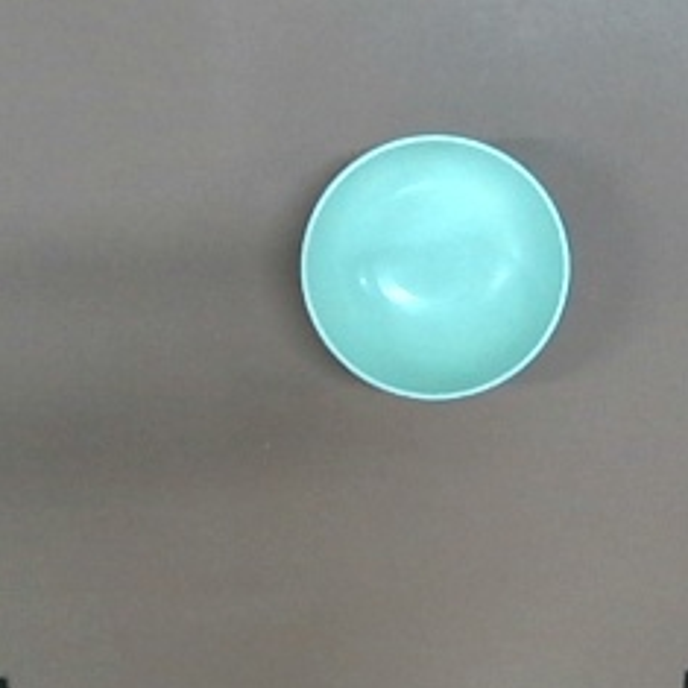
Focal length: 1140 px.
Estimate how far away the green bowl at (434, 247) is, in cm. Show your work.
Actual span ≈ 13.8 cm
Opposite edges: (303, 267), (569, 267)
Apparent span = 569 − 303 = 266 px
Depth = focal length × actual span / apparent span = 1140 × 13.8 / 266 = 59.1 cm
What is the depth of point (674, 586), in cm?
63.9
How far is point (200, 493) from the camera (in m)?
0.636
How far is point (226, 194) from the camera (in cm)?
60.8
